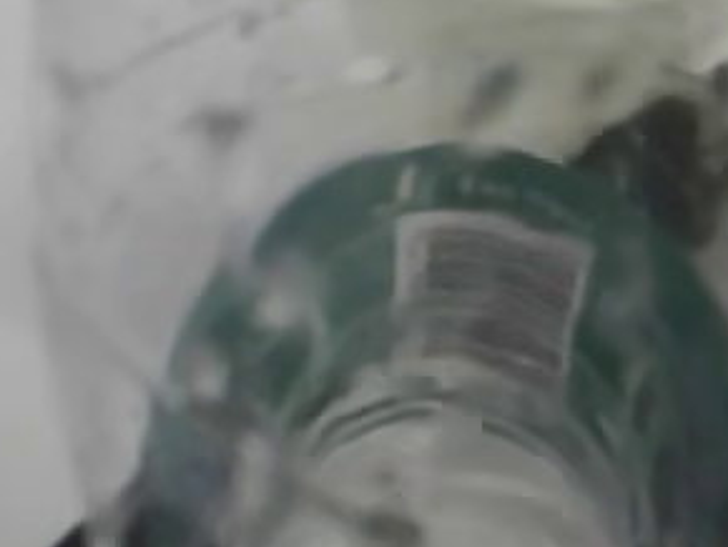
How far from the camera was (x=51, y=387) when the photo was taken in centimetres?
25.7

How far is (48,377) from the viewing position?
259 millimetres

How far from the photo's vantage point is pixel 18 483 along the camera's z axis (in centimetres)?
23.7

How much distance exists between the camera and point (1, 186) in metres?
0.307

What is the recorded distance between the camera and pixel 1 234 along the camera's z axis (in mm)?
293
